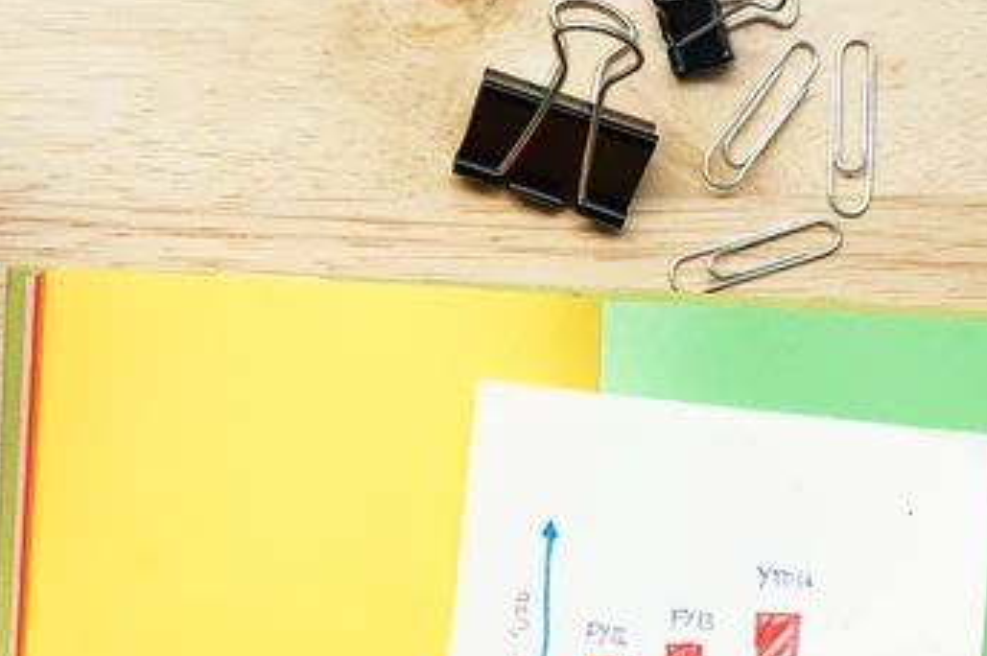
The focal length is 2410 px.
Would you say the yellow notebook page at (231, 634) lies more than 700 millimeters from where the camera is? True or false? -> false
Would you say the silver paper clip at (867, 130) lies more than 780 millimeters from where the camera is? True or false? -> false
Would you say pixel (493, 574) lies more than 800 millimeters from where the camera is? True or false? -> false
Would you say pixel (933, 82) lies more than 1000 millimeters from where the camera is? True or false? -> false
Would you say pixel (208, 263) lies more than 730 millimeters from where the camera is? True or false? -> false
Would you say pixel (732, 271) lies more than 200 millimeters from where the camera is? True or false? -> true
